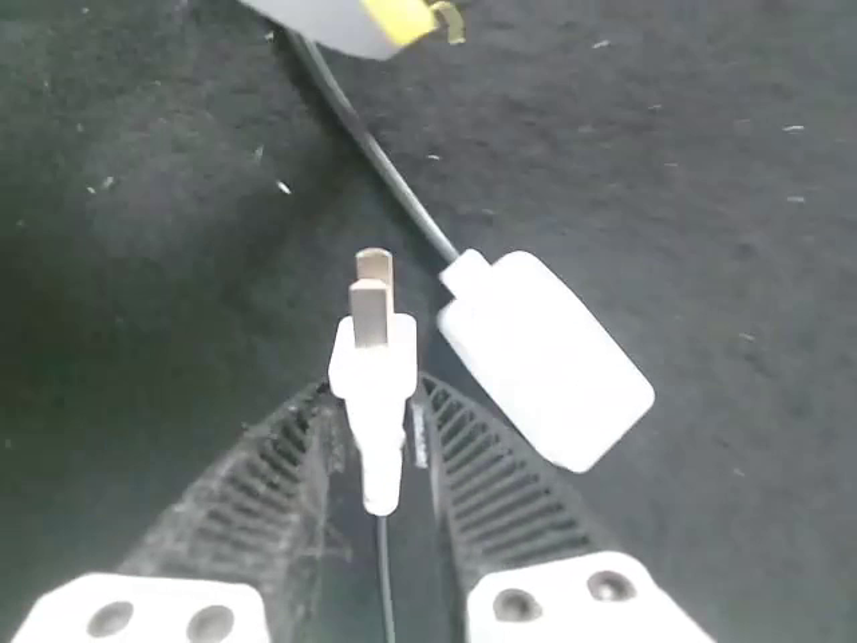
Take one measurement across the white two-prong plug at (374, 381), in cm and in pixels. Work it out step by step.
Real span ≈ 1.7 cm
Opposite edges: (329, 375), (415, 387)
Apparent span = √((415 − 329)² + (387 − 375)²) = 87 px
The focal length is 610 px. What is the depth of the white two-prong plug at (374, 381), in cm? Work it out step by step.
Distance from the camera = focal length × real span ÷ apparent span = 610 × 1.7 ÷ 87 = 11.9 cm
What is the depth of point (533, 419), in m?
0.143
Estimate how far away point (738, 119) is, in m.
0.180
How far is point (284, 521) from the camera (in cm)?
8.7
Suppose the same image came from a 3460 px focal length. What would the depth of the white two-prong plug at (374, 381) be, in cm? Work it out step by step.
Distance from the camera = focal length × real span ÷ apparent span = 3460 × 1.7 ÷ 87 = 67.6 cm
